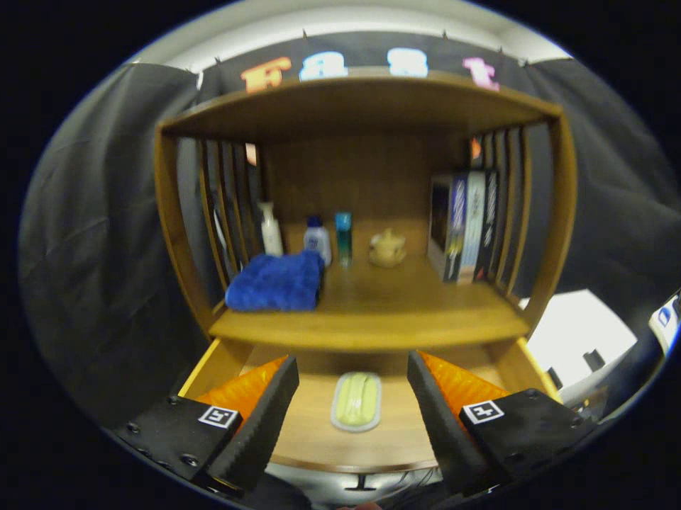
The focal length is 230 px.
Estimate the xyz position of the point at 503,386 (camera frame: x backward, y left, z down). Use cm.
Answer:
(-24.8, -27.6, 26.2)

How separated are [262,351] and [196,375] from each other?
0.18m

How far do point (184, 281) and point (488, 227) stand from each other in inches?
21.92

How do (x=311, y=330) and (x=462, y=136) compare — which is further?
(x=462, y=136)

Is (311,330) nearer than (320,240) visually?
Yes

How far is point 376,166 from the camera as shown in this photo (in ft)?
1.79

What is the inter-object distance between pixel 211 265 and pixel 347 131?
3.350 ft

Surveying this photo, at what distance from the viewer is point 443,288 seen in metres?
0.43

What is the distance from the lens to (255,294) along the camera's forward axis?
0.38 metres

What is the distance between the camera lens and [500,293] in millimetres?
368

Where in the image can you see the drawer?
[390,432]

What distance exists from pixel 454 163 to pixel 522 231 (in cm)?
29.7

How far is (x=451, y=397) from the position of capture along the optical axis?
78 mm

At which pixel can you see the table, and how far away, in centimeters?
(383, 311), 38.0 centimeters

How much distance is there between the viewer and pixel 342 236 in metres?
0.57

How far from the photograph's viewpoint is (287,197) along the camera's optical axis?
617 mm

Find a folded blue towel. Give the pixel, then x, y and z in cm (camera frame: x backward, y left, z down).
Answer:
(277, 281), at (-40.9, 11.8, 5.6)

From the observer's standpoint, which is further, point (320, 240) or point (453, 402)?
point (320, 240)

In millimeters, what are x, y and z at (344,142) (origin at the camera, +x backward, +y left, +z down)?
(-531, -6, -340)

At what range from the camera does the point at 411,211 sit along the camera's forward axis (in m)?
0.58
